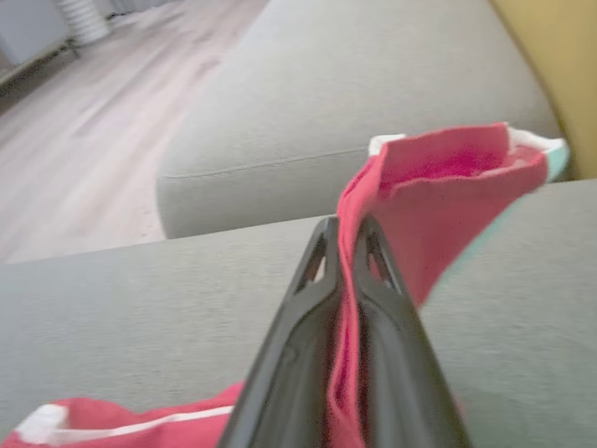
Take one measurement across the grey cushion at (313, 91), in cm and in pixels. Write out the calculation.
Real span ~ 54.2 cm
Edges: (174, 139), (504, 27)
Span in pixels = sqrt((504 - 174)**2 + (139 - 27)**2) = 348 px
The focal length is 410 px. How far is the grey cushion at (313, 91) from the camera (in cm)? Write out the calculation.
Depth = focal length * real span / span in pixels = 410 * 54.2 / 348 = 63.9 cm
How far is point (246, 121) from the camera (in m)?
0.585
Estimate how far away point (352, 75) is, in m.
0.598
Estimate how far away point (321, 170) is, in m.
0.519
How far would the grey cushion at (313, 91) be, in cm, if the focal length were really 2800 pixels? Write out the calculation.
Depth = focal length * real span / span in pixels = 2800 * 54.2 / 348 = 436.1 cm
